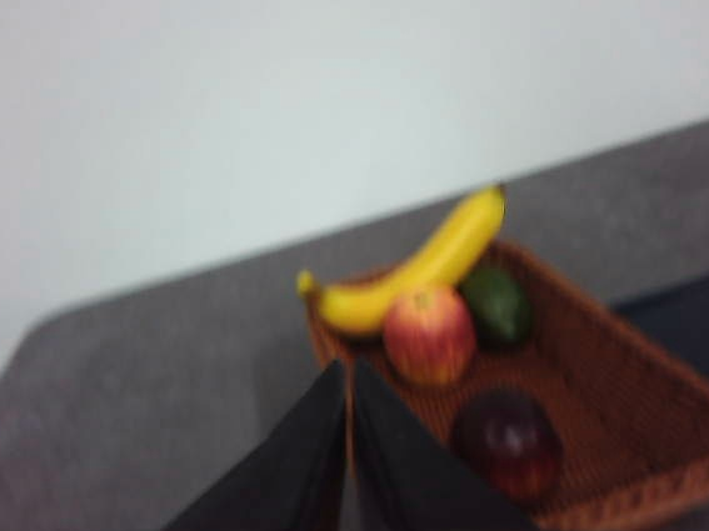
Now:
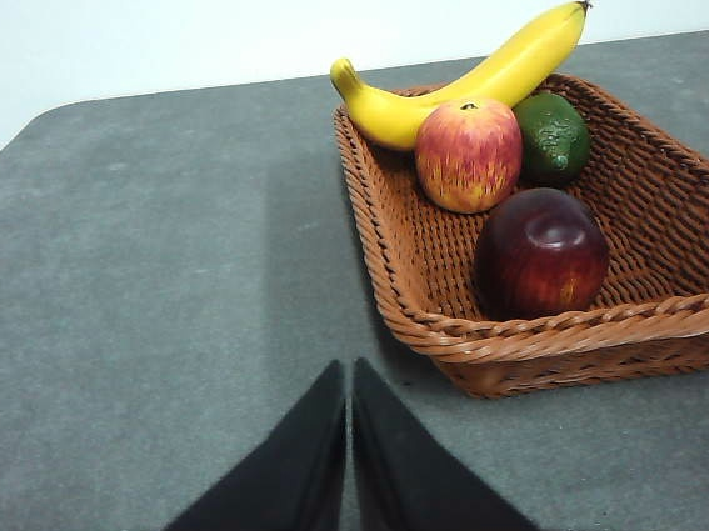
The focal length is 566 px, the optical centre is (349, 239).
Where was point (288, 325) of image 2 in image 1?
out of view
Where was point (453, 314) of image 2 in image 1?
hidden
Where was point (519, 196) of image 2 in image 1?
[476, 391]
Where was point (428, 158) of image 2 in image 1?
[394, 348]
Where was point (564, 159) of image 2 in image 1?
[511, 328]
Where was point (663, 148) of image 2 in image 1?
[592, 318]
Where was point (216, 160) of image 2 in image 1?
[204, 356]
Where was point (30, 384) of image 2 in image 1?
out of view
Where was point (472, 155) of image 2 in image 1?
[431, 344]
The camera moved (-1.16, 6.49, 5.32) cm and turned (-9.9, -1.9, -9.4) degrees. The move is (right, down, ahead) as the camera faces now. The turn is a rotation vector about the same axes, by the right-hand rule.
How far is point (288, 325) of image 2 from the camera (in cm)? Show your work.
Match in image 1: out of view, so can't triangulate
Estimated depth: about 31.5 cm
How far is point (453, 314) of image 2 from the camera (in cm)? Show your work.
Match in image 1: hidden, so can't triangulate
Estimated depth: about 30.1 cm
